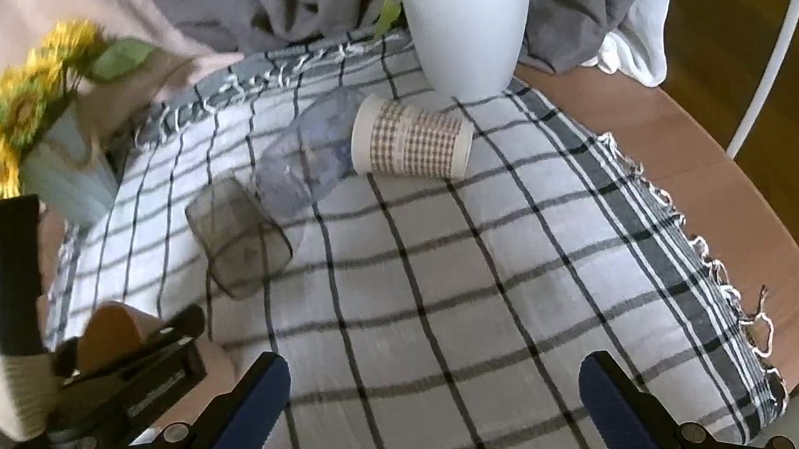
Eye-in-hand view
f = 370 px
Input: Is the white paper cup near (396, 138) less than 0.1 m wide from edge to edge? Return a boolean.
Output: True
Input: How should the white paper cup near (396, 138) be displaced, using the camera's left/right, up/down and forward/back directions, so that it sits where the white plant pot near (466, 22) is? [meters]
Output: 0.061 to the right, then 0.130 up, then 0.019 forward
